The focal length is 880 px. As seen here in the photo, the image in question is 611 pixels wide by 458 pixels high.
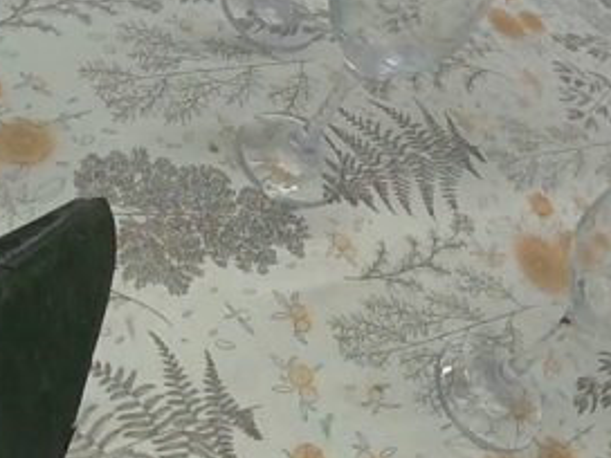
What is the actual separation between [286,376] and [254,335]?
0.025 meters

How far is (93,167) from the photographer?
0.469 meters

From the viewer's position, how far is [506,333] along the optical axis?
53.4cm

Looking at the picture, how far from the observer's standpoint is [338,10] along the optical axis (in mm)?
431

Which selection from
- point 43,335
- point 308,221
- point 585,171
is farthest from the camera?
point 585,171

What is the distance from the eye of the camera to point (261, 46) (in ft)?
1.924

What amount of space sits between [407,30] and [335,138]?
0.510ft

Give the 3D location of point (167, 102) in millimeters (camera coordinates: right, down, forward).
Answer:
(-80, -75, 519)

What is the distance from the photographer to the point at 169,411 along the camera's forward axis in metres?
0.411

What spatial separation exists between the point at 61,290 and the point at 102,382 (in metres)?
0.285

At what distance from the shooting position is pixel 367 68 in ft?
1.459

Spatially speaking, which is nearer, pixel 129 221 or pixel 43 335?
pixel 43 335

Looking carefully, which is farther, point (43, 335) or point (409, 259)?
point (409, 259)

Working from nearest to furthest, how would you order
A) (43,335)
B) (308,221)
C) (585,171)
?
(43,335) → (308,221) → (585,171)

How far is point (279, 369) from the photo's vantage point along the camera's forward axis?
44.9 centimetres

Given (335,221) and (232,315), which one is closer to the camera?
(232,315)

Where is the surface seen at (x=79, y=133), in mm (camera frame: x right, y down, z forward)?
(-119, -52, 477)

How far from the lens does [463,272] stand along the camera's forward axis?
0.548 metres

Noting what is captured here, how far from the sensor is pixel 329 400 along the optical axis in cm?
45.1

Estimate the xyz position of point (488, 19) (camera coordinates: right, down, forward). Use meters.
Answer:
(0.160, -0.183, 0.746)

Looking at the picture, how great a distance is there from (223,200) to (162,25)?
13.4 cm

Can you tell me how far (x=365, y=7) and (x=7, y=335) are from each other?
33.5 centimetres

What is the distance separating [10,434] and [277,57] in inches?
19.40
